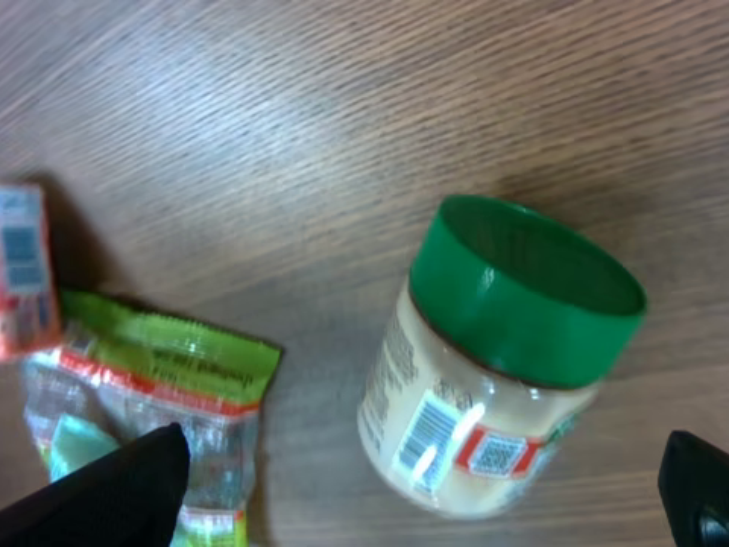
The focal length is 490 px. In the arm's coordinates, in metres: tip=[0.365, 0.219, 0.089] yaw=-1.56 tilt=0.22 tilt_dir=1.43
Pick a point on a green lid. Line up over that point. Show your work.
Green lid: pixel (524, 295)
Where the gripper would land: (453, 356)
Gap right in the picture: about 0.016 m
Gap up in the picture: about 0.020 m
Picture right, in the arm's axes = (cos(yaw), sin(yaw)) = (cos(-1.56), sin(-1.56)) = (0.011, -1.000)
Picture up, in the arm's axes = (-sin(yaw), cos(yaw)) = (1.000, 0.011)
Move = gap right * picture right + gap up * picture up = 0.016 * (0.011, -1.000) + 0.020 * (1.000, 0.011) = (0.020, -0.016) m
Goal = tip + move = (0.365, 0.219) + (0.020, -0.016) = (0.385, 0.203) m
Distance to move = sqrt(0.020^2 + (-0.016)^2) = 0.026 m
Lined up before moving (within 0.02 m)? 0.026 >= 0.02, so no
